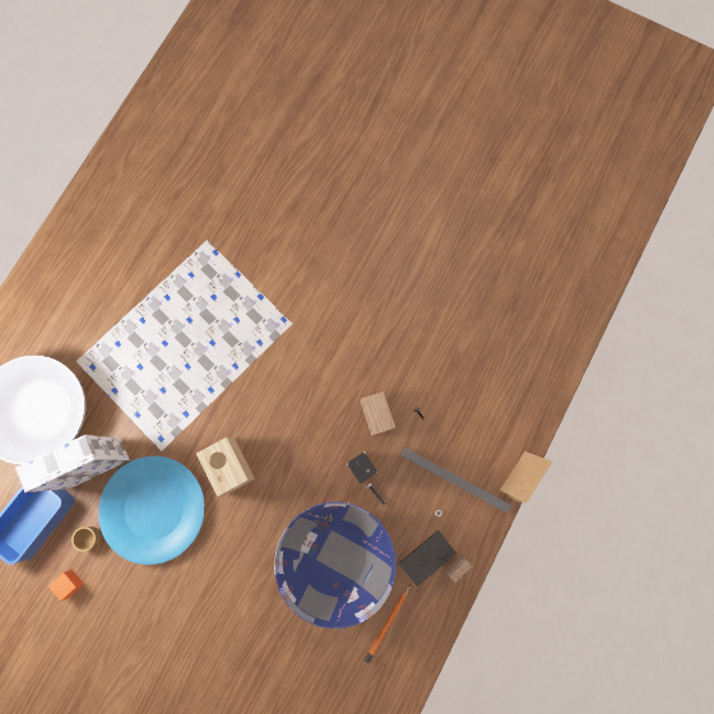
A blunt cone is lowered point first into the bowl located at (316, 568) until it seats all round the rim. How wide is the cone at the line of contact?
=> about 17.5 cm
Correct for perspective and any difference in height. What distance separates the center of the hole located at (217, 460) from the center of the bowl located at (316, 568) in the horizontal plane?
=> about 23.2 cm
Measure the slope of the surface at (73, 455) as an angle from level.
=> about 0°
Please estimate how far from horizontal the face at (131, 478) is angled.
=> about 20°
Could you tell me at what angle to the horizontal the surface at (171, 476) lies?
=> about 20°
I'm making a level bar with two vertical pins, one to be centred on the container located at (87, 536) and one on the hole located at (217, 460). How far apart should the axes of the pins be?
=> about 24.2 cm
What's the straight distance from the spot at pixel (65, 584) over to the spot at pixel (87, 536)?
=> about 7.5 cm
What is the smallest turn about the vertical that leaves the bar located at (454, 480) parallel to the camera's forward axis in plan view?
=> about 62°
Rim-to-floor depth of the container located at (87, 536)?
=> about 2.4 cm
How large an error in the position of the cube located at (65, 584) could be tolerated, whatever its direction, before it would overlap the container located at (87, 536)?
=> about 3.7 cm
